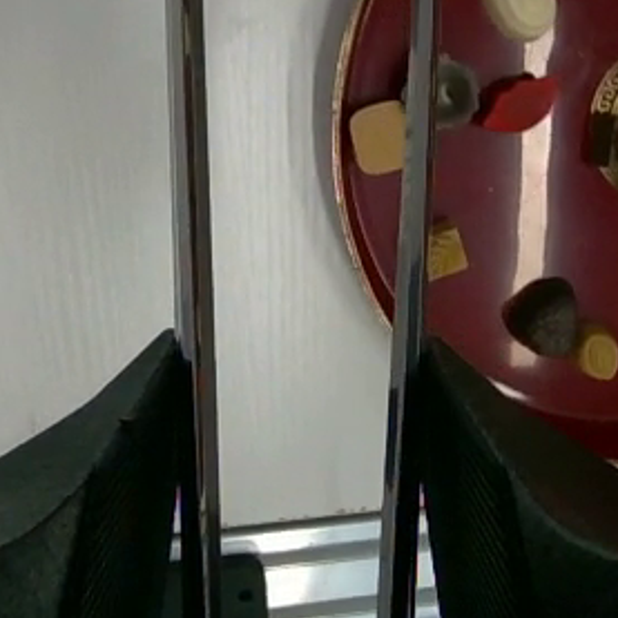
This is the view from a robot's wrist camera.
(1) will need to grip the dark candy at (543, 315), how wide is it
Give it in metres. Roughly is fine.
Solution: 0.03 m
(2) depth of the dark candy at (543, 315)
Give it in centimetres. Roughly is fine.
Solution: 37 cm
